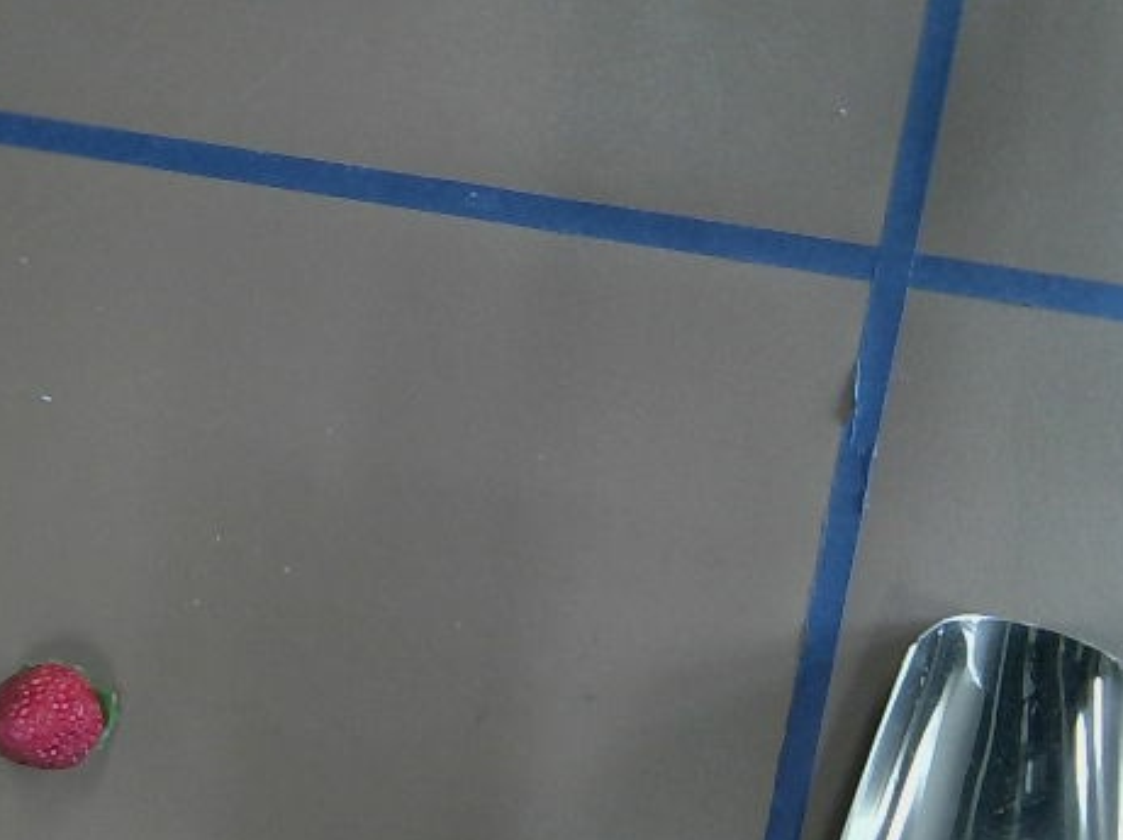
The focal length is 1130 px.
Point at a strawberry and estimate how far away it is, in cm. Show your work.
Pixel: (49, 714)
Edges: (52, 663), (52, 768)
Size in the image = 768 - 663 = 105 px
Actual size ≈ 3.0 cm
Depth = focal length × actual size / size in the image = 1130 × 3.0 / 105 = 32.3 cm
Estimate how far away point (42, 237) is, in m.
0.343
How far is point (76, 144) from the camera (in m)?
0.341
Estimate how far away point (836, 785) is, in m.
0.325
